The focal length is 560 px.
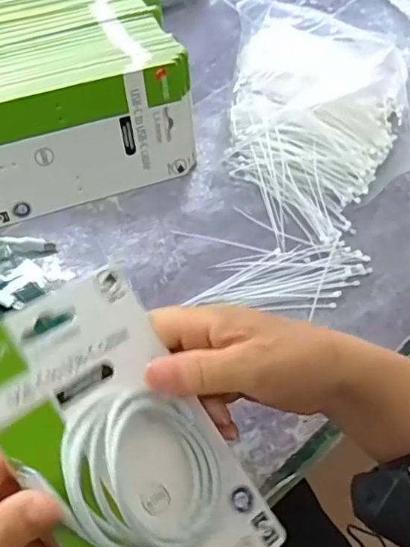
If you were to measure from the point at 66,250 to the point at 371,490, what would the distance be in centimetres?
29.7

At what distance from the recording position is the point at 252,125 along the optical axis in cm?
50.8

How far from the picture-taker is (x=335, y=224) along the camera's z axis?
0.480 metres

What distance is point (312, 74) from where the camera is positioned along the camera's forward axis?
1.694 feet

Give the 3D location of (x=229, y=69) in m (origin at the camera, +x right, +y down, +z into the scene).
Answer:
(0.024, -0.199, 0.562)

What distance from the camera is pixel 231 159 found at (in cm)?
50.8

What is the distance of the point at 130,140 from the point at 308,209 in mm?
161

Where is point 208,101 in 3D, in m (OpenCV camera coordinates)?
(0.003, -0.165, 0.549)

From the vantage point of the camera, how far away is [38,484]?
0.248m

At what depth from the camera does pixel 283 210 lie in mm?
487

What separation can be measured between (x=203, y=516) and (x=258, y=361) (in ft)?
0.268

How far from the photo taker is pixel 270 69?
0.527m

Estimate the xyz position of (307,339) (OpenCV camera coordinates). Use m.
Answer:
(0.055, 0.035, 0.295)

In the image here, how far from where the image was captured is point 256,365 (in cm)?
27.9

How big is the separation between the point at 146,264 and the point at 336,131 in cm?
20.9

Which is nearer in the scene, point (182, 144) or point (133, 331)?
point (133, 331)

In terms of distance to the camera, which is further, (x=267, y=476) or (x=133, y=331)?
(x=267, y=476)

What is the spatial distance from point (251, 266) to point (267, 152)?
10.8 cm

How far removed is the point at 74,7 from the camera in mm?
459

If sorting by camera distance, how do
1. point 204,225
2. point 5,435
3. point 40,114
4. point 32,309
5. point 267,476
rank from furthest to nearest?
1. point 204,225
2. point 40,114
3. point 267,476
4. point 32,309
5. point 5,435

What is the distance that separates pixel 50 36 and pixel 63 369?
292mm

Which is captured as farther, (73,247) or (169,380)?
(73,247)

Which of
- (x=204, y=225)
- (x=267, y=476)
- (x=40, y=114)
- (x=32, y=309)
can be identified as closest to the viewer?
(x=32, y=309)
